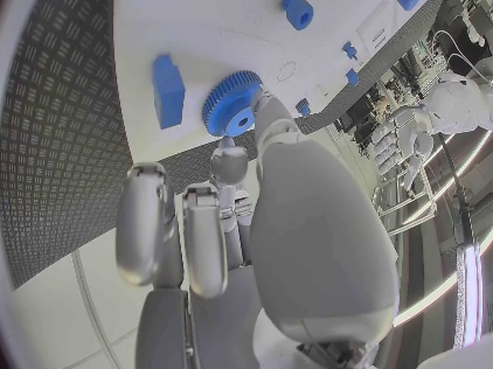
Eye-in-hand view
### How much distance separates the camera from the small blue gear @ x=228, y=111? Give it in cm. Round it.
around 12 centimeters

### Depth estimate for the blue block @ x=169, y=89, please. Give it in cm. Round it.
around 6 centimeters

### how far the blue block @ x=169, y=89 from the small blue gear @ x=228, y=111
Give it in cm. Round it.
around 6 centimeters

